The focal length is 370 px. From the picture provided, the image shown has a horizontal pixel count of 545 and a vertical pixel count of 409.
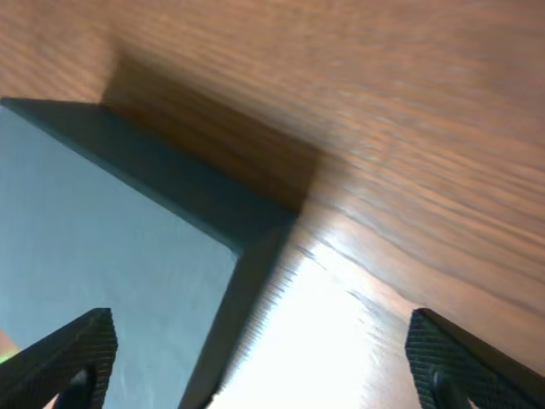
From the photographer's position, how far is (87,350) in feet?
0.258

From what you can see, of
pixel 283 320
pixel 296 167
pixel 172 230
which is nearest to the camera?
pixel 172 230

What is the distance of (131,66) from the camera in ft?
0.953

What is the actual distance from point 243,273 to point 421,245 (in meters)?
0.110

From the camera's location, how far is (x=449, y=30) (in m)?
0.202

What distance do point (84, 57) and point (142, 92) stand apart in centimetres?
7.1

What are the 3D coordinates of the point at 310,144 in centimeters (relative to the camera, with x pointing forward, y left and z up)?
(24.3, -2.5, 3.9)

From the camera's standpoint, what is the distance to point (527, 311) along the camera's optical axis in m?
0.211

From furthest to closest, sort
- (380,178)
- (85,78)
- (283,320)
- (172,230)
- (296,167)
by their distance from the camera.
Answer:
(85,78) → (283,320) → (296,167) → (380,178) → (172,230)

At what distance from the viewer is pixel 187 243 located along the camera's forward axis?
7.60 inches

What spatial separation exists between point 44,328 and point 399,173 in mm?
268

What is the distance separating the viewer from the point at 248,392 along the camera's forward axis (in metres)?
0.300

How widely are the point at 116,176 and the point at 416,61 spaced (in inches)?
7.18

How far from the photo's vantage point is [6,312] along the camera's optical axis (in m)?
0.278

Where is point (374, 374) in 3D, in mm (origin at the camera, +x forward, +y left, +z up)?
(254, -69, -116)

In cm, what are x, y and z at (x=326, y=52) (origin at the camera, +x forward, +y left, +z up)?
(22.9, -3.3, 9.4)

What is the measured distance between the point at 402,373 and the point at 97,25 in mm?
351

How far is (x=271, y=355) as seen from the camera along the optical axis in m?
0.285

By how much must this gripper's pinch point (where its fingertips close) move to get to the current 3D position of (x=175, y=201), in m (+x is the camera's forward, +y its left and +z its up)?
(0.102, 0.049, 0.036)

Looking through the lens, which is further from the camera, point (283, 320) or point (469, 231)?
point (283, 320)

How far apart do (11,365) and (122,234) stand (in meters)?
0.157

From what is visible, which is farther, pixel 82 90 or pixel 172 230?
pixel 82 90

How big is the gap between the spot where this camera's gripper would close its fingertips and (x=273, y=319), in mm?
191

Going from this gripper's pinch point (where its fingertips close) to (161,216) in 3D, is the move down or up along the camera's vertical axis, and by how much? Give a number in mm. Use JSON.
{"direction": "up", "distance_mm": 28}

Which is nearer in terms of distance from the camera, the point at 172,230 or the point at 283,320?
the point at 172,230

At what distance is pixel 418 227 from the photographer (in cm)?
22.6

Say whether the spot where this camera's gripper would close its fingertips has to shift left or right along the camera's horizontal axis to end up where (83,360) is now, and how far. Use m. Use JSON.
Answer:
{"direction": "left", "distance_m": 0.036}
